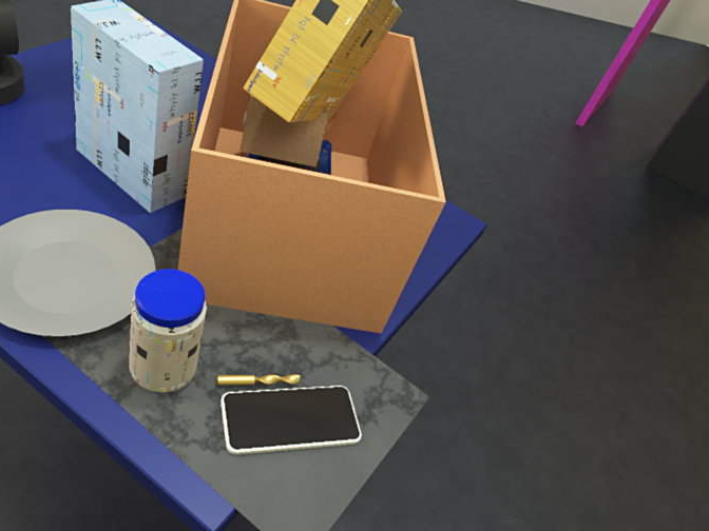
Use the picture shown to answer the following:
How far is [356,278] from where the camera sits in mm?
725

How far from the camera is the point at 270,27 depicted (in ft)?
2.934

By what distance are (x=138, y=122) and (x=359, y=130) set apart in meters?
0.381

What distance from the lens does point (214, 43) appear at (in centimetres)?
256.2

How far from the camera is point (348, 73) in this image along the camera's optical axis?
74.3cm

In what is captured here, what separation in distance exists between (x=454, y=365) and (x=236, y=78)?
1.031 m

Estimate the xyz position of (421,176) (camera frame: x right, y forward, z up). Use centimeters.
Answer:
(7.7, 72.8, 10.3)

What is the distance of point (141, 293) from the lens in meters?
0.580

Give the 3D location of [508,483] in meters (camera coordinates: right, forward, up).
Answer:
(0.358, 1.485, -0.510)

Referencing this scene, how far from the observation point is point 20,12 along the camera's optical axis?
233.5 centimetres

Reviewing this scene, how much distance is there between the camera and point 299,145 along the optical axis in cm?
77.3

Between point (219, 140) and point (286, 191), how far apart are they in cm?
39.8

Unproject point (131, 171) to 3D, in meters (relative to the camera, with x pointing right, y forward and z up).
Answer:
(-0.296, 0.815, 0.125)

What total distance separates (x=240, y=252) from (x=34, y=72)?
1.862 ft

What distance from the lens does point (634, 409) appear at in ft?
5.793

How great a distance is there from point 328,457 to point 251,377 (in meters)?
0.120

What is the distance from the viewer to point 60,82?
0.982 metres

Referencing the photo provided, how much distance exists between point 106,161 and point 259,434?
1.471 feet
